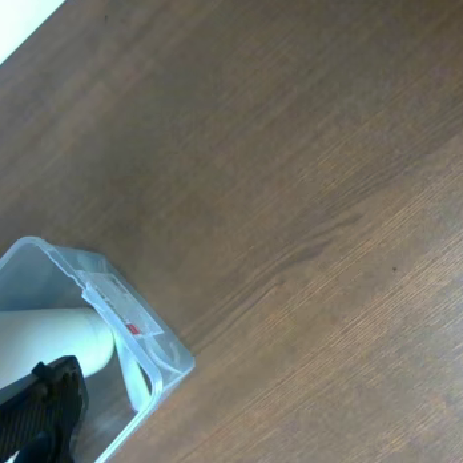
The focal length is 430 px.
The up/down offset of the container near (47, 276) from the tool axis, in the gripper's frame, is 15.4 centimeters down.
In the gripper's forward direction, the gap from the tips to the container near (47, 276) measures 29.1 centimeters.
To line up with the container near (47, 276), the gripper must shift left.
